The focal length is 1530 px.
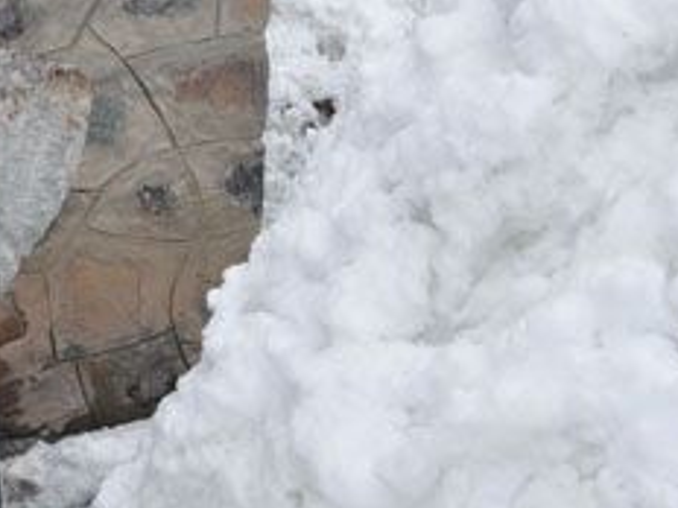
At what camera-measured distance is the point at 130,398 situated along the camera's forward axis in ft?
17.2

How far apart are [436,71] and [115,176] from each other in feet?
9.53

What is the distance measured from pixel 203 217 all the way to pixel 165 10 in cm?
74

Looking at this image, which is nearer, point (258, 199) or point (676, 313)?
point (676, 313)

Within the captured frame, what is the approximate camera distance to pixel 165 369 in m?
5.29

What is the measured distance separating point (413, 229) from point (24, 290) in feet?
9.65

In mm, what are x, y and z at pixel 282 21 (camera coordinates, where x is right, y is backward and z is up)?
(-334, -9040, 1371)

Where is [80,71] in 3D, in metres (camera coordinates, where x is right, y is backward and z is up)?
(-0.84, -4.92, 0.59)

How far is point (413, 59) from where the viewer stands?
240 cm

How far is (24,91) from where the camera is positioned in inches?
189

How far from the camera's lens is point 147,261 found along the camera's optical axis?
5216mm

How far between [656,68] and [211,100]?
333 cm

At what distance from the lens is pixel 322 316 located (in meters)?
2.25

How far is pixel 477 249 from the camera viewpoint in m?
2.15

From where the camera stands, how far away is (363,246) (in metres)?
2.28

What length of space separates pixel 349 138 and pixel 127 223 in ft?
8.94

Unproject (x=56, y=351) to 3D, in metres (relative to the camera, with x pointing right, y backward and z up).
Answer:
(-0.93, -5.04, -0.33)

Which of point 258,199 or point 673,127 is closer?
point 673,127

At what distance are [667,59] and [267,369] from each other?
0.73m

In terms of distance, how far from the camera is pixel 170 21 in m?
5.10
